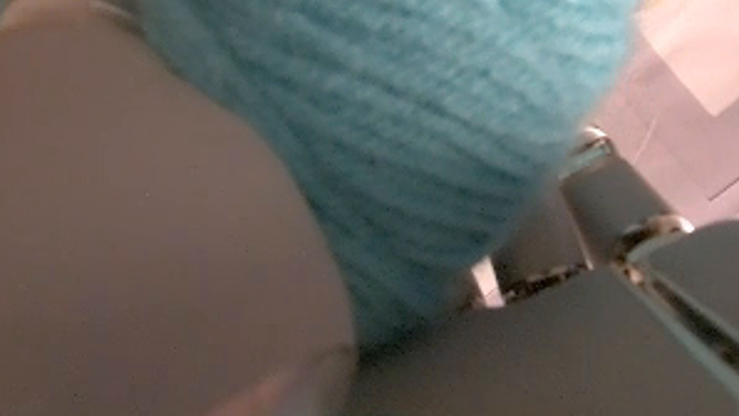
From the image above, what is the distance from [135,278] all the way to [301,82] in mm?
30

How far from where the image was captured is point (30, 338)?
57 mm

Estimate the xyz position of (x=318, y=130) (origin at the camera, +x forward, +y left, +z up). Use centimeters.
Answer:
(7.3, 0.7, 1.0)

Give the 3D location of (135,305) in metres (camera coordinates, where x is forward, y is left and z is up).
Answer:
(0.058, 0.025, -0.009)

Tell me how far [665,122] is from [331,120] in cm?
51.2

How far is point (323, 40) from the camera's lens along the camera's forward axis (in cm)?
7.0

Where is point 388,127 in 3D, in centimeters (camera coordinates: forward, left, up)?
(7.4, -0.2, 1.0)

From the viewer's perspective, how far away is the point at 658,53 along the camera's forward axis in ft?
1.60

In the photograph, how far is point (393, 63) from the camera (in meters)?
0.07

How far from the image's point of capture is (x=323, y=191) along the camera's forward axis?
0.251 feet

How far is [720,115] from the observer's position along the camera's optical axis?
49.2 cm

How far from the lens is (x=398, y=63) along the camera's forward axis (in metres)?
0.07

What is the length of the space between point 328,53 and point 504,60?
0.03m

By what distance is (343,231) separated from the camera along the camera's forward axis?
0.258ft

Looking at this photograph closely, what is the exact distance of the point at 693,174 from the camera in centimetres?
50.7
